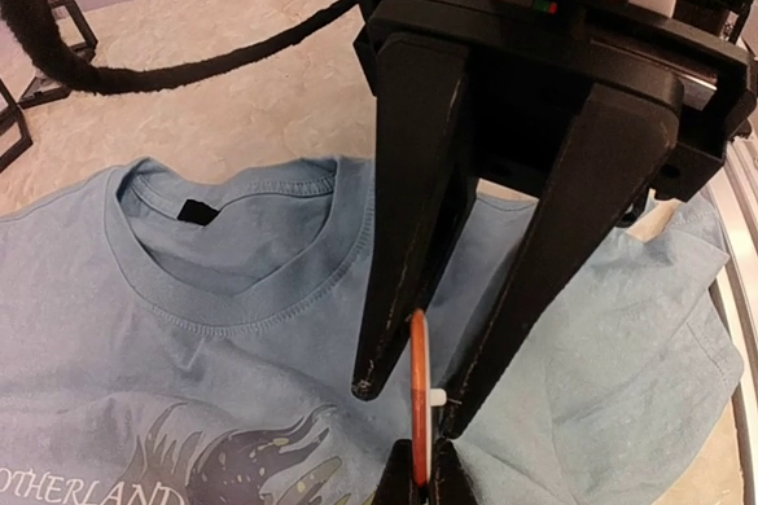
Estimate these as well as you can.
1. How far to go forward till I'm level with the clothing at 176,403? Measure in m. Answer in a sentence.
Depth-wise, along the approach, the clothing at 176,403 lies in front of the fingers by 0.067 m.
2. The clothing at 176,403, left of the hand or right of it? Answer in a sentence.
In the photo, the clothing at 176,403 is found to the left of the gripper.
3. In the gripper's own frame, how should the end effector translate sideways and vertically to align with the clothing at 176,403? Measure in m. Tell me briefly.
Go 0.112 m left and 0.066 m down.
